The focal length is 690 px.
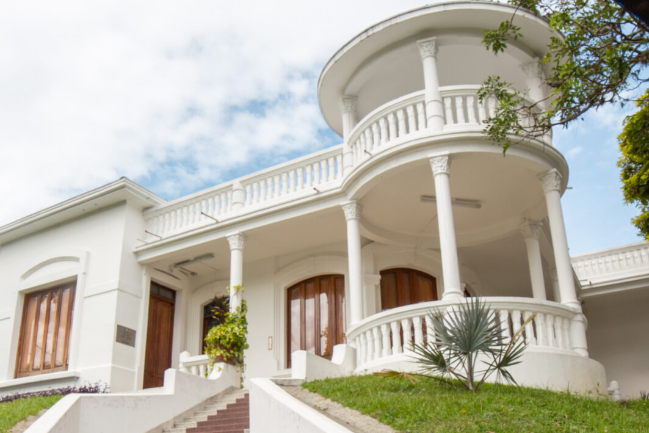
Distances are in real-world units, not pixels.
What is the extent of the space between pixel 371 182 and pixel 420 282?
3270mm

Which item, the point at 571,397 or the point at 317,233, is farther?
the point at 317,233

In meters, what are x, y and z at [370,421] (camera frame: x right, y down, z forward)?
(0.47, 2.14, 6.97)

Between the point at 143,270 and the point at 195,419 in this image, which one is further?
the point at 143,270

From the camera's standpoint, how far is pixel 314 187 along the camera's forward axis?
13445mm

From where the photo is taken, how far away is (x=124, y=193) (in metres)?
15.0

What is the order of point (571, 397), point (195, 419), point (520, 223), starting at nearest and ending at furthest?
point (571, 397) → point (195, 419) → point (520, 223)

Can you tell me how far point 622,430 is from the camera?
6.83 meters

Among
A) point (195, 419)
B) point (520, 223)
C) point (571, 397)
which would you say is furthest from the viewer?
point (520, 223)

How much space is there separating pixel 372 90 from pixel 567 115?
7276 millimetres

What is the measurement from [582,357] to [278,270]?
22.2 feet

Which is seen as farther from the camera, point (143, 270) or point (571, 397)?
point (143, 270)

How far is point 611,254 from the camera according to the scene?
55.7 feet

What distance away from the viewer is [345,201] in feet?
41.2

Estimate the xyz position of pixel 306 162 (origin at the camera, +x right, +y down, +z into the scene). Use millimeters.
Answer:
(-408, -1016, 13880)

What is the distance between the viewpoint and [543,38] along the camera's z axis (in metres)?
12.2

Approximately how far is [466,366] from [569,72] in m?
3.71

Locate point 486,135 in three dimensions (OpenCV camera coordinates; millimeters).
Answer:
(2424, -1174, 10880)

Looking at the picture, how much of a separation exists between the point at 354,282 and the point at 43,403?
5.35m

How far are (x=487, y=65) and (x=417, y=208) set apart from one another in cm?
295

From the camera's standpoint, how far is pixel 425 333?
33.1 ft

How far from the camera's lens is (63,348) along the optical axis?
14320 mm

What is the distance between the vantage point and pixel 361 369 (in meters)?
10.7
